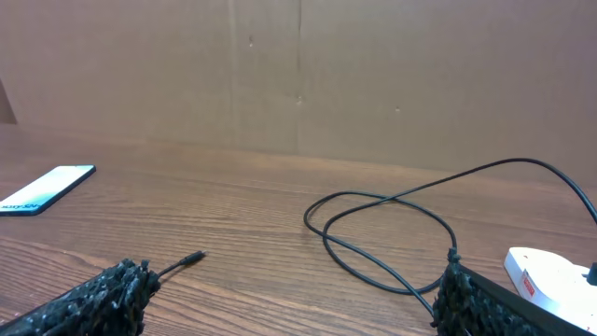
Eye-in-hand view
Please report the distance between the lens and the cardboard wall near 298,64. (Unit: inches)
23.3
depth from camera for the spot at pixel 77,127
(Unit: inches)
31.4
Estimate the camera's range to the spot at pixel 268,256. (Unit: inches)
14.6
